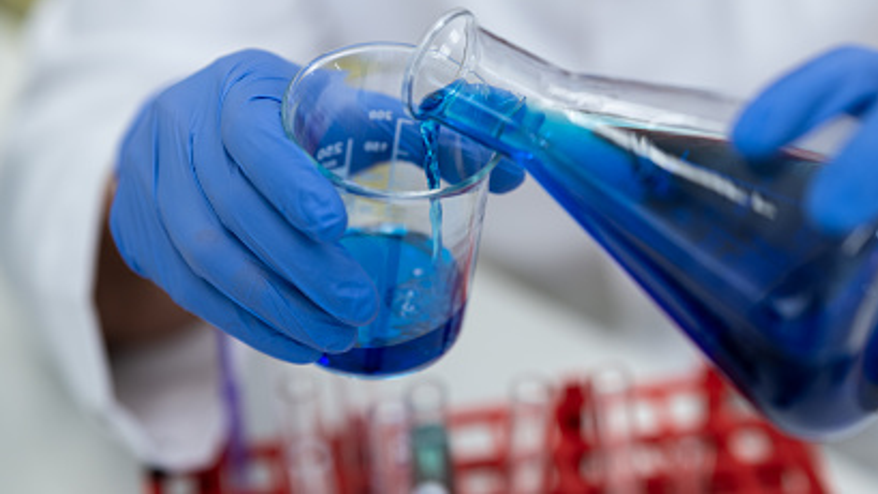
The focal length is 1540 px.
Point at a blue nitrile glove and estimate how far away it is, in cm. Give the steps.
Location: (239, 213)
Edge pixels: (168, 89), (318, 355)
Size in pixels = √((318 − 168)² + (355 − 89)²) = 305 px
True size ≈ 9.3 cm
Distance from the camera = focal length × true size / size in pixels = 1540 × 9.3 / 305 = 47.0 cm
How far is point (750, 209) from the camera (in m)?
0.406
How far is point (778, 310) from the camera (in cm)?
40.6
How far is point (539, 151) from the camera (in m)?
0.418
